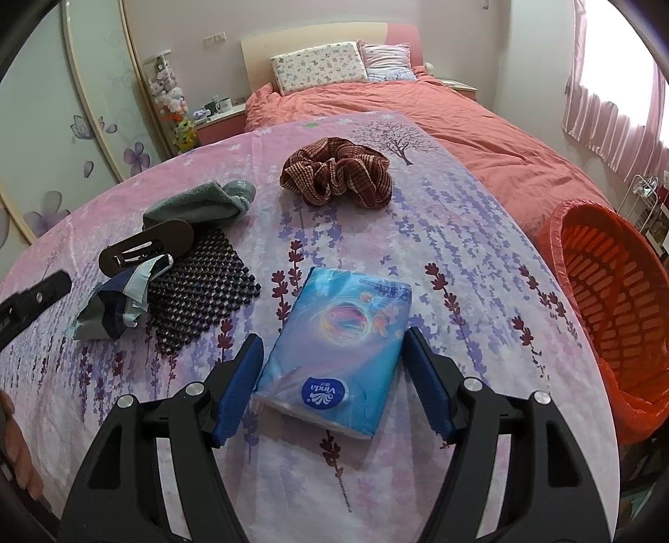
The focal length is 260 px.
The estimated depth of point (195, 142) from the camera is 162.3 centimeters.
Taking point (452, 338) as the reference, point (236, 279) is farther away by 3.7 centimeters.
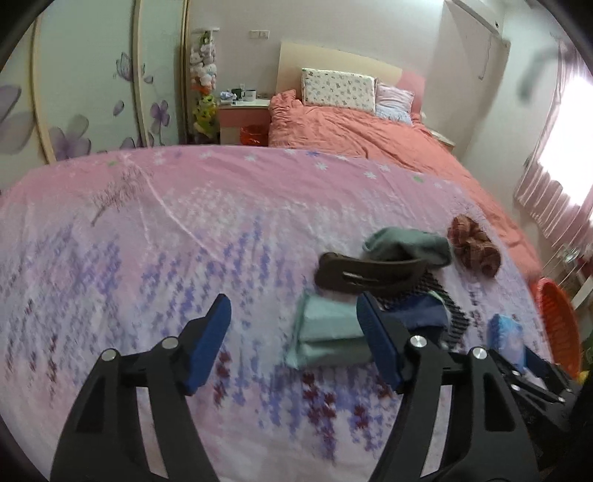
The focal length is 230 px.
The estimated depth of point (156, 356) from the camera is 6.2 centimeters.
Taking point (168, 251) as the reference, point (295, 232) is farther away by 3.7 centimeters.
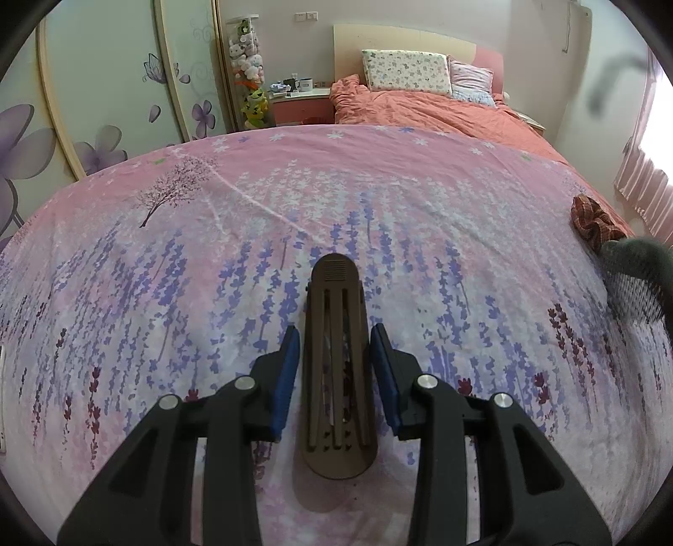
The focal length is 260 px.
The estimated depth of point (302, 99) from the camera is 144.2 centimeters.
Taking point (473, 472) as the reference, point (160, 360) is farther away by 3.8 centimeters.
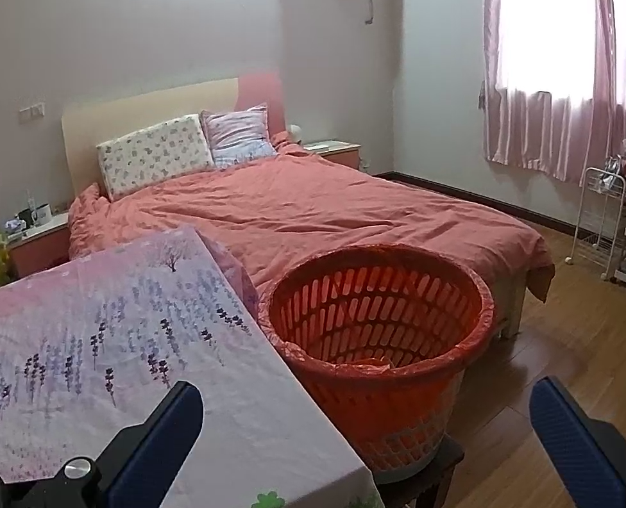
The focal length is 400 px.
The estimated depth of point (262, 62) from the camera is 247.4 centimeters.
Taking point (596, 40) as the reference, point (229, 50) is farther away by 84.6 centimeters.
